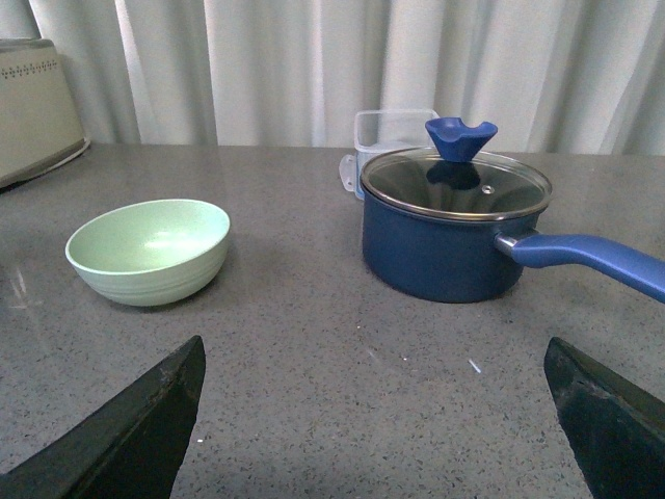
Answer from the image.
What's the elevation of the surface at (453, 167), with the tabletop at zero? 10.4 centimetres
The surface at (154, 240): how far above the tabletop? 2.2 centimetres
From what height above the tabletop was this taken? 22.6 centimetres
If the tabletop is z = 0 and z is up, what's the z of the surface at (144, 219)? 4.3 centimetres
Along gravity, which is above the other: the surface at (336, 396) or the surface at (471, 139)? The surface at (471, 139)
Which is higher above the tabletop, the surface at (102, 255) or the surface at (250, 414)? The surface at (102, 255)
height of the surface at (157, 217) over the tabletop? 4.3 centimetres
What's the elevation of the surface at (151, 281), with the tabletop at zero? 4.5 centimetres
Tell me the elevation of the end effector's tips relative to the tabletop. 15.6 centimetres
